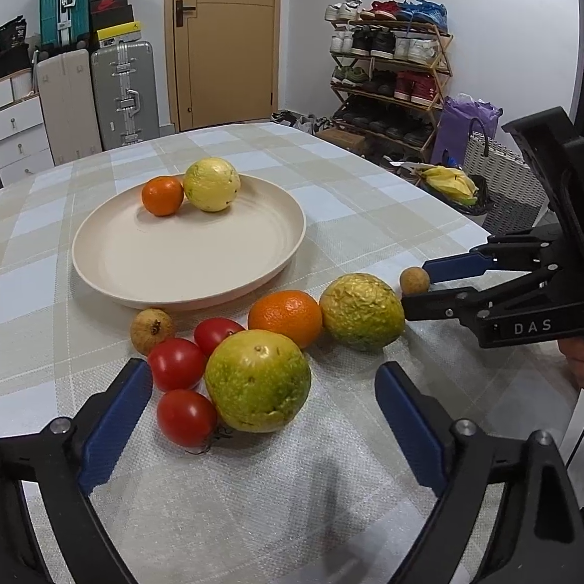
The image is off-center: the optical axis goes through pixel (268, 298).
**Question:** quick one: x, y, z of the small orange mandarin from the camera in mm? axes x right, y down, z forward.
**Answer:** (-113, -93, 327)

